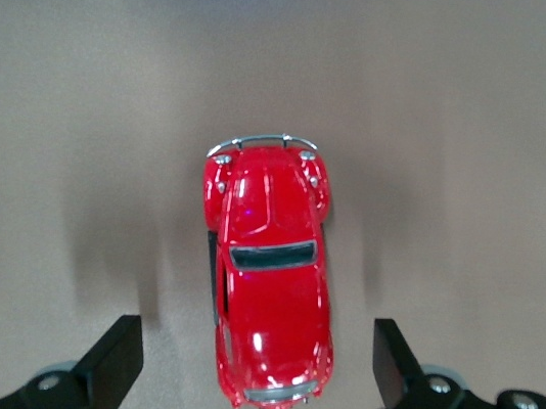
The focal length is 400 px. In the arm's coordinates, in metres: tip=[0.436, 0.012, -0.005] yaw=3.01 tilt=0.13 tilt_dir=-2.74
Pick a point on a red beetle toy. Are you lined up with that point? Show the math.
Red beetle toy: at (268, 293)
Spot straight below the gripper: (261, 326)
Error right in the picture ≈ 0.001 m
Error up in the picture ≈ 0.024 m
Picture right, in the arm's axes = (cos(yaw), sin(yaw)) = (cos(3.01), sin(3.01)) = (-0.991, 0.131)
Picture up, in the arm's axes = (-sin(yaw), cos(yaw)) = (-0.131, -0.991)
Move = error right × picture right + error up × picture up = 0.001 × (-0.991, 0.131) + 0.024 × (-0.131, -0.991) = (-0.004, -0.024) m
Target = tip + move = (0.436, 0.012) + (-0.004, -0.024) = (0.432, -0.012) m
Length of the move = √((-0.004)² + (-0.024)²) = 0.024 m
Lined up (within 0.02 m)? 0.024 ≥ 0.02, so no
